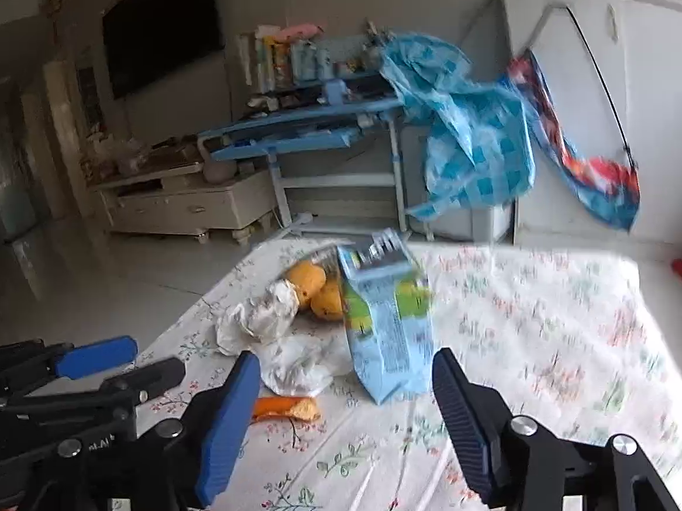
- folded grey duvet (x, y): Not in frame
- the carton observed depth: 0.24 m
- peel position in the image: (285, 407)
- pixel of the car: Not in the image
